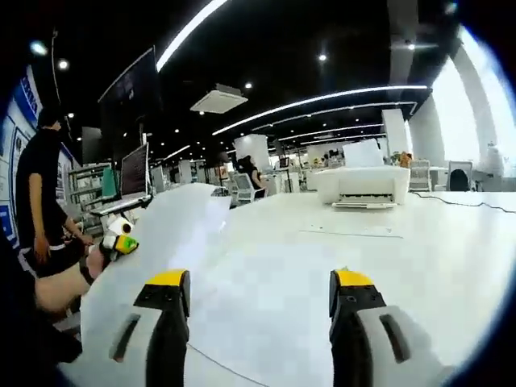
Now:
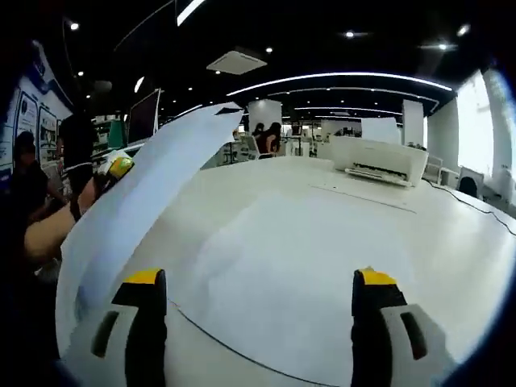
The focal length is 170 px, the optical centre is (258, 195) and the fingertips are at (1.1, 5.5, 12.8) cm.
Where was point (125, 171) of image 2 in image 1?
[131, 249]
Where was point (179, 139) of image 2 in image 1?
[177, 215]
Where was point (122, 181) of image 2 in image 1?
[131, 258]
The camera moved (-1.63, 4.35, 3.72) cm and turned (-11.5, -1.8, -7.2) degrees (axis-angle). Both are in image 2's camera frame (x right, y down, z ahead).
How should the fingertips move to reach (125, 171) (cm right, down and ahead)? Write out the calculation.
In image 1: (131, 249)
Lens distortion: too large to triangulate
Depth by eye ≈ 16.5 cm
Right of the camera ≈ -16.9 cm
Down from the camera ≈ -3.1 cm
Offset = (right, down, depth) − fingertips = (-16.9, -3.1, 16.5) − (1.1, 5.5, 12.8) = (-18.0, -8.6, 3.7) cm
Between the fingers? no
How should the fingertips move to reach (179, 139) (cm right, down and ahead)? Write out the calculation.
In image 1: (177, 215)
Lens distortion: too large to triangulate
Depth by eye ≈ 16.4 cm
Right of the camera ≈ -8.7 cm
Down from the camera ≈ -6.2 cm
Offset = (right, down, depth) − fingertips = (-8.7, -6.2, 16.4) − (1.1, 5.5, 12.8) = (-9.8, -11.7, 3.6) cm
Between the fingers? no
